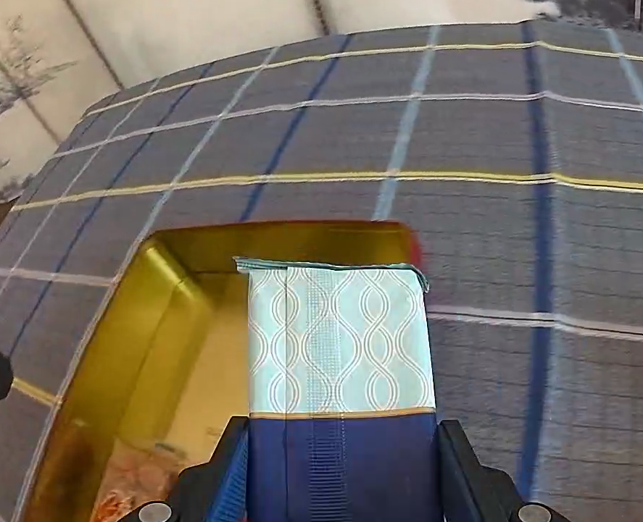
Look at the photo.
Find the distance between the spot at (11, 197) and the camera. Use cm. 145.1
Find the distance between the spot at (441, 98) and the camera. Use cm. 35.9
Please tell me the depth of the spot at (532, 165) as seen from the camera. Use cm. 27.8
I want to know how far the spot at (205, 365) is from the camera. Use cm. 25.7
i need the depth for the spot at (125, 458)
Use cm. 20.9
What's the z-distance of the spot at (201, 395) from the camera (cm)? 24.4
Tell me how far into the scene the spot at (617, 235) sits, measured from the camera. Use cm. 22.4
